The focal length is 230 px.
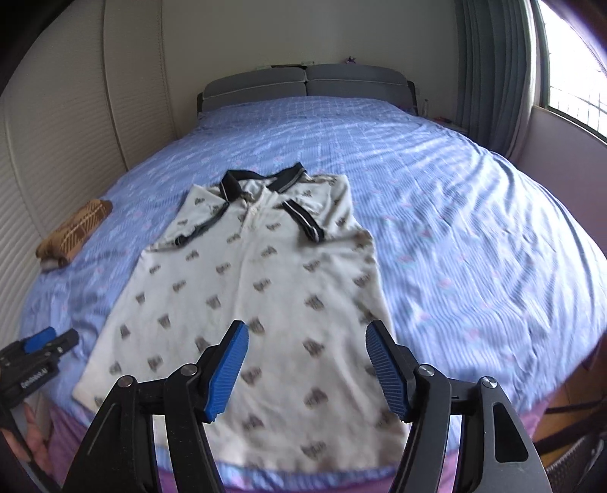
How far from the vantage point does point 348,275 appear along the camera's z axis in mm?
283

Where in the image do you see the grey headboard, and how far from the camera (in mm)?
(303, 85), 1508 mm

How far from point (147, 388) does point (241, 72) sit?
7.849 feet

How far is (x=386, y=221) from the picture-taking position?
34.7cm

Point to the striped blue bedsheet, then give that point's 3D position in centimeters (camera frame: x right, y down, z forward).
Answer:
[455,227], at (24.7, -5.6, 33.0)

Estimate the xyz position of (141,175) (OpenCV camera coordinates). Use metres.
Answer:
(-0.609, -0.316, 0.659)

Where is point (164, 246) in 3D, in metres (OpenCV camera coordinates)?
(-0.238, -0.025, 0.339)

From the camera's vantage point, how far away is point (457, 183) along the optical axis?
44.0 centimetres

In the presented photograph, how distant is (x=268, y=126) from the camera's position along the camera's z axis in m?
0.914

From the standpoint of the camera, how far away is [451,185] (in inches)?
17.13

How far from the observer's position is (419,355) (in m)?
0.195

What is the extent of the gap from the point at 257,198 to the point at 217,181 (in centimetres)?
14.1

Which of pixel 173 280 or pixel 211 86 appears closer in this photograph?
pixel 173 280

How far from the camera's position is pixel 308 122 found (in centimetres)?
90.2

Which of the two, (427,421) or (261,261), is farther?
(261,261)

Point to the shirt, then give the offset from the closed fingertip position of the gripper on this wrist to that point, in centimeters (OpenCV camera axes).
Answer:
[265, 288], offset (-5.1, -0.3, 15.0)

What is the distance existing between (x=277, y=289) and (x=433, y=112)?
2537 millimetres

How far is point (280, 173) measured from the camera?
47.2 cm

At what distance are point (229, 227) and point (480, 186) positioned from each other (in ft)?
1.860

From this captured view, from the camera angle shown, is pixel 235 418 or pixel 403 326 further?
pixel 403 326
